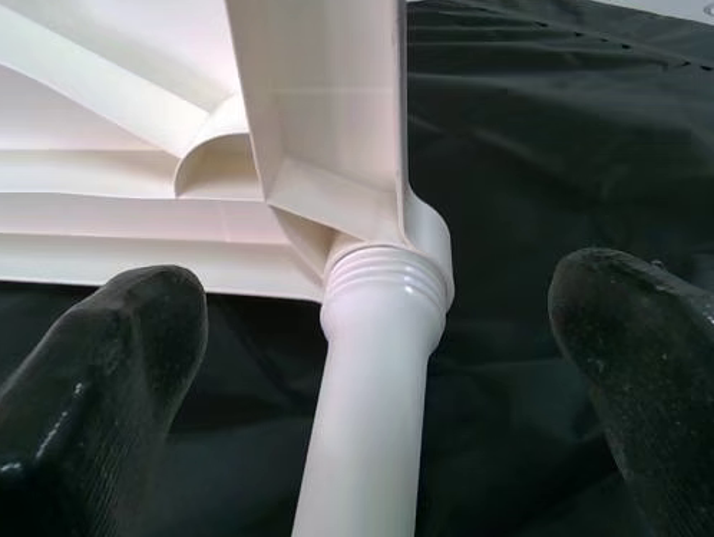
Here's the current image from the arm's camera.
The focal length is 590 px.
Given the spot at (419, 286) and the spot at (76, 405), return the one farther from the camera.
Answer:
Given the spot at (419, 286) and the spot at (76, 405), the farther one from the lens is the spot at (419, 286).
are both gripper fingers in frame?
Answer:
Yes, one on each side
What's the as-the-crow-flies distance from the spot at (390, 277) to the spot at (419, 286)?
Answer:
A string stretched from the spot at (390, 277) to the spot at (419, 286) would measure 13 mm.
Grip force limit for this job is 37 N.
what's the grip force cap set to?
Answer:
The grip force is capped at 37 N.
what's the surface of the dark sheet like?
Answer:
Wrinkled and slightly shiny
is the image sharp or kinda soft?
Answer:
It's a bit soft and grainy, though the main shapes are still clear.
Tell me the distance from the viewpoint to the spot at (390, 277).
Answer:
Measured from the camera, the spot at (390, 277) is 242 mm away.
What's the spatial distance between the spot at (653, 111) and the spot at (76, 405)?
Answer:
Measured point to point, the spot at (653, 111) and the spot at (76, 405) are 555 mm apart.
